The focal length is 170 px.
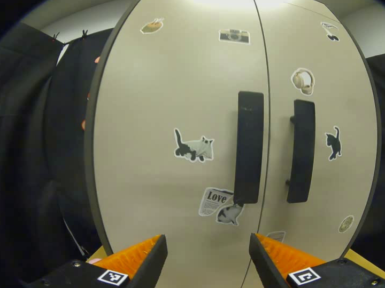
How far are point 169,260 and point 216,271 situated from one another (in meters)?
0.092

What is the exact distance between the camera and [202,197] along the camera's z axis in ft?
0.733

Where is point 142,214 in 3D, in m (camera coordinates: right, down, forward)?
(-0.078, 0.117, 0.229)

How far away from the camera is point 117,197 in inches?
9.05

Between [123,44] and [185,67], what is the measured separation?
4.97 inches

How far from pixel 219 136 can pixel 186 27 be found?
0.213 metres

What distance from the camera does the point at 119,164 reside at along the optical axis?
22.9 cm

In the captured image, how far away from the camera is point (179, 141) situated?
222 mm

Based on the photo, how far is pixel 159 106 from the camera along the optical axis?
0.223m

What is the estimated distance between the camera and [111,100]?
22.6 centimetres

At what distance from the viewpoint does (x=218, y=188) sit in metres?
0.222

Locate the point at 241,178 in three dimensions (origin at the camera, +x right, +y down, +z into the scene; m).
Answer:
(0.057, 0.045, 0.188)

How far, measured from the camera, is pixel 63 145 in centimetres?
68.9

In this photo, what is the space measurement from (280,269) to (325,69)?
336 mm

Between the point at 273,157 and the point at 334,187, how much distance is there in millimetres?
152

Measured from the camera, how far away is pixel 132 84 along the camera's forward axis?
22.4 cm

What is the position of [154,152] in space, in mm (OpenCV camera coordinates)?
(-51, 12, 225)

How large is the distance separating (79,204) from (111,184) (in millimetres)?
759
